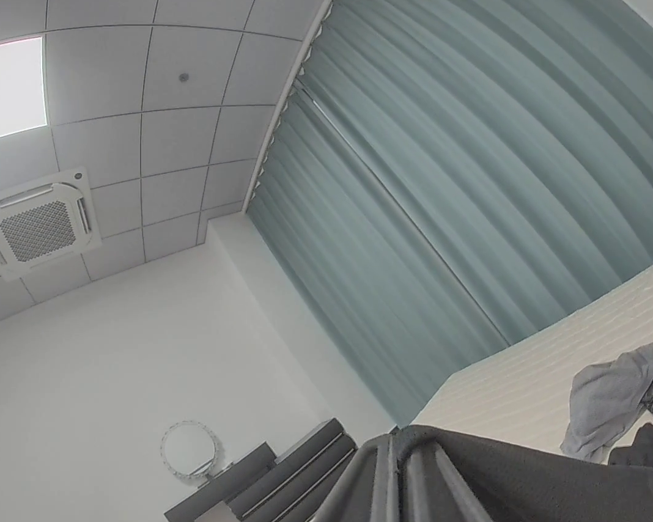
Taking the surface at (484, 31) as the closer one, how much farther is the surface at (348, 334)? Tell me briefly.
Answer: 5.3 ft more distance.
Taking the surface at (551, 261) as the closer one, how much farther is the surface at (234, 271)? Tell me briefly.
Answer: 6.1 ft more distance.
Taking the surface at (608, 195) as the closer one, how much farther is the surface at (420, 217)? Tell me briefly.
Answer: 2.8 ft more distance.
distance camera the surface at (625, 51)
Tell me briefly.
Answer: Approximately 2.8 ft.
